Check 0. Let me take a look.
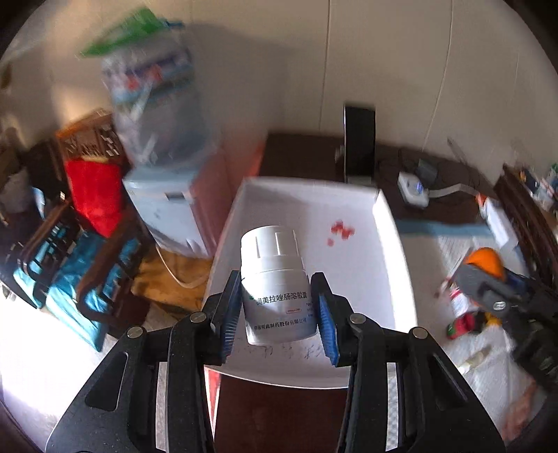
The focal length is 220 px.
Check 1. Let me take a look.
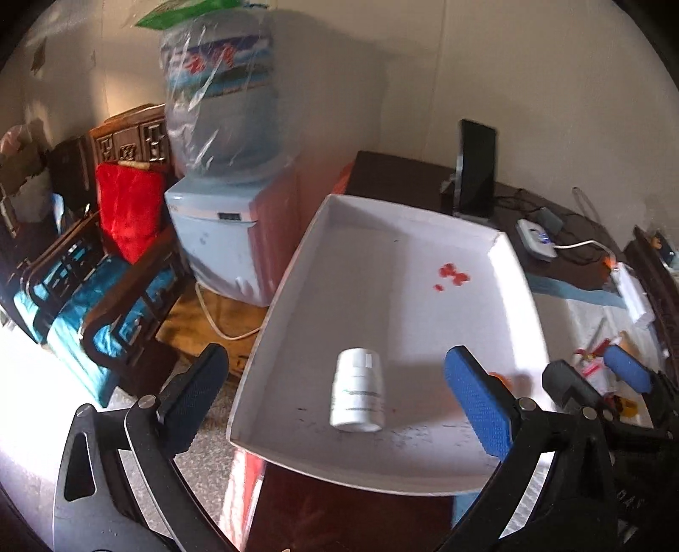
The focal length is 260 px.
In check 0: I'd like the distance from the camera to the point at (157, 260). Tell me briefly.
745 millimetres or so.
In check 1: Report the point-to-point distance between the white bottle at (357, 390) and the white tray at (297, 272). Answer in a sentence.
They're about 128 millimetres apart.
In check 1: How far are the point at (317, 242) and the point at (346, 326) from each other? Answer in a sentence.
They're about 111 millimetres apart.
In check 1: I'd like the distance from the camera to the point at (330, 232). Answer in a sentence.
I'd estimate 332 millimetres.
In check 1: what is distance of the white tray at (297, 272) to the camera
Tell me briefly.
251 millimetres from the camera.
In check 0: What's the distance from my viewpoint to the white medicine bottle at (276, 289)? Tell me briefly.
About 97 millimetres from the camera.
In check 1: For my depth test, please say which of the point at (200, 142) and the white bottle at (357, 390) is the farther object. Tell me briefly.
Farther: the point at (200, 142)
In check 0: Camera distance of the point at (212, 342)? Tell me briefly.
Roughly 72 millimetres.
